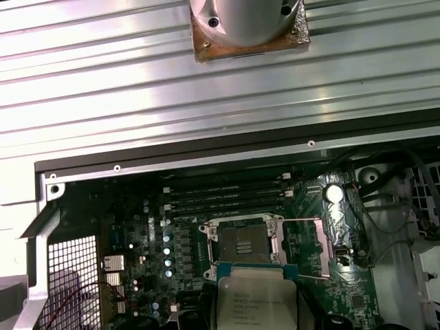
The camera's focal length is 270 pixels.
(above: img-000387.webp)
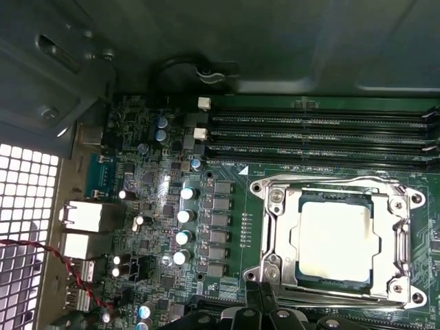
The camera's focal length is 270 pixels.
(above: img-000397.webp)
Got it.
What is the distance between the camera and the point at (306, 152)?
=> 6.7 inches
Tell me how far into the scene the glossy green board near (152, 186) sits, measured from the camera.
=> 7.1 inches
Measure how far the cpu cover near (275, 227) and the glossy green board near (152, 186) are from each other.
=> 3.3 inches
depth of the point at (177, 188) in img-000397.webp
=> 7.0 inches
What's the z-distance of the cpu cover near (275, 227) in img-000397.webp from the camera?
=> 6.5 inches
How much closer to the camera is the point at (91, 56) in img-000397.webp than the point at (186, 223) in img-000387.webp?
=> 7.2 inches
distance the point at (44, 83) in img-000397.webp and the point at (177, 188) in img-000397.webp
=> 3.6 inches
